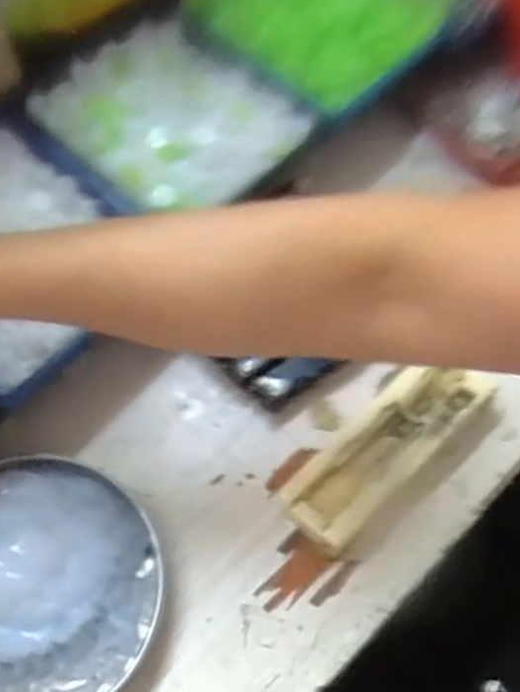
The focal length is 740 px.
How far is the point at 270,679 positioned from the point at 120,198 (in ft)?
0.980

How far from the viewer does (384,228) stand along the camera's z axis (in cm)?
29.3

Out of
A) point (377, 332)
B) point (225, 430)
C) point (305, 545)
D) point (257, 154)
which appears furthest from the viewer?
point (257, 154)

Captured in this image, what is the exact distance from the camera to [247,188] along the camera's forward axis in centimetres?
50.4

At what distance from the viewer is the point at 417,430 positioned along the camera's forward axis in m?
0.434

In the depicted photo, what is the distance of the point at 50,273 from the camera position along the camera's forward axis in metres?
0.315

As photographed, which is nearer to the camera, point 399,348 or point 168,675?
point 399,348

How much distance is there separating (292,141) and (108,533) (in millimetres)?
282

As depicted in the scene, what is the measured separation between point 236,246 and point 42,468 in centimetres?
19.0

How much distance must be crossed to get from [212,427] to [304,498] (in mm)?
77

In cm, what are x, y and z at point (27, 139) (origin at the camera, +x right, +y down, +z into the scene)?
(-15.1, -13.2, 47.5)

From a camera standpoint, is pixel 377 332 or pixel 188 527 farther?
pixel 188 527

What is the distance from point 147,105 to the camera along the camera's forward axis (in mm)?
513

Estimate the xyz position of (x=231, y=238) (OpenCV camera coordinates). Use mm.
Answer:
(-12, -43, 304)

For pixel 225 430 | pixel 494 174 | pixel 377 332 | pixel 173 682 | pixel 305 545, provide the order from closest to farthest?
1. pixel 377 332
2. pixel 173 682
3. pixel 305 545
4. pixel 225 430
5. pixel 494 174

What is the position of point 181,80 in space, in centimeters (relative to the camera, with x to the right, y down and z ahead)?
(-5.6, -18.3, 52.5)

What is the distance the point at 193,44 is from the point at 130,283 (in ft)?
0.963

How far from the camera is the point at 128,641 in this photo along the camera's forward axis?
0.370m

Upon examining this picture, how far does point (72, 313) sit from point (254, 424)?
0.526 ft

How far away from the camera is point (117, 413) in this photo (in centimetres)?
44.9

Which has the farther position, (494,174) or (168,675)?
(494,174)

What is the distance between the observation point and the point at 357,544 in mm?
407

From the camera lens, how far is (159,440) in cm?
44.2
